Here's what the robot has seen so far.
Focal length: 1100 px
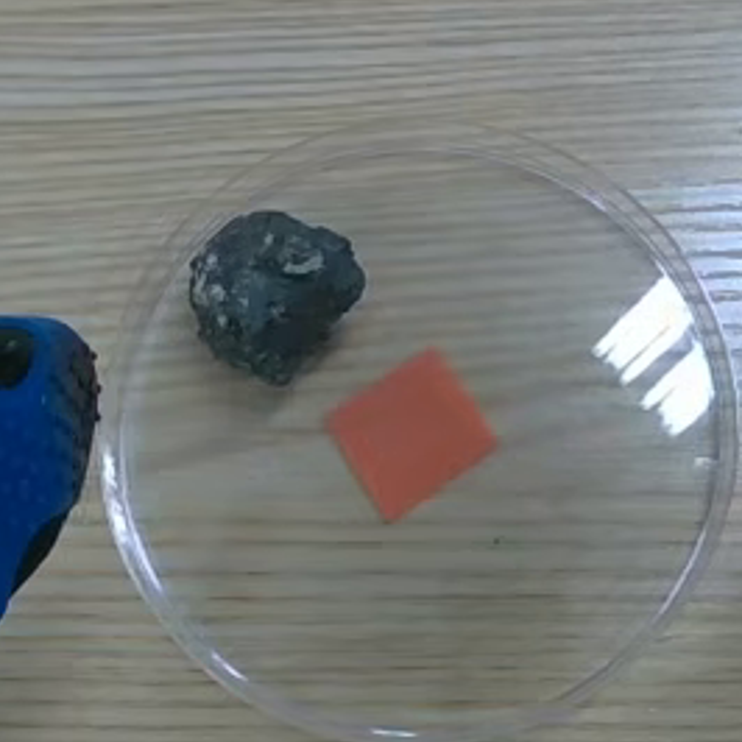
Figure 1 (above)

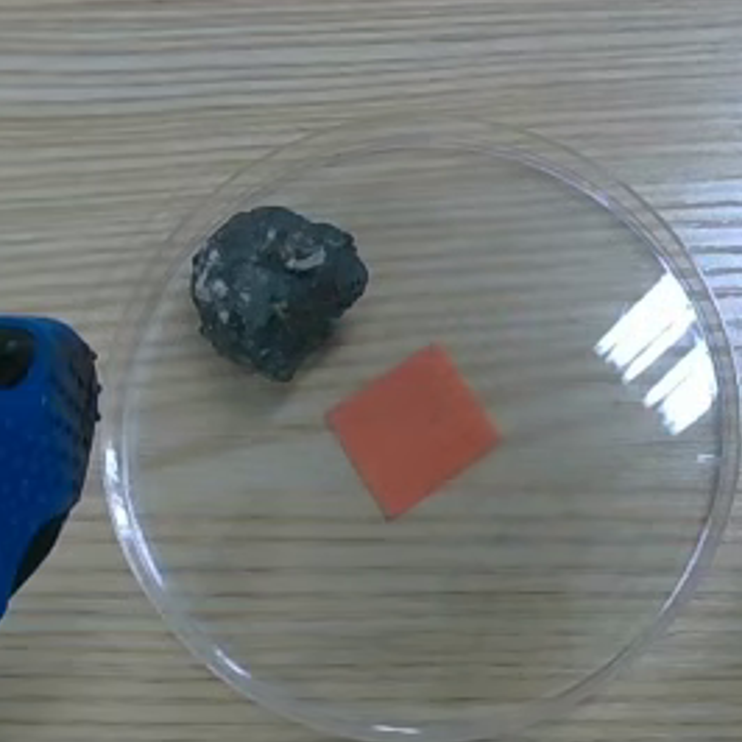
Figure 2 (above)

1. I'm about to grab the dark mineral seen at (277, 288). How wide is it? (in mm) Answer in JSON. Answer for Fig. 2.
{"value_mm": 22}
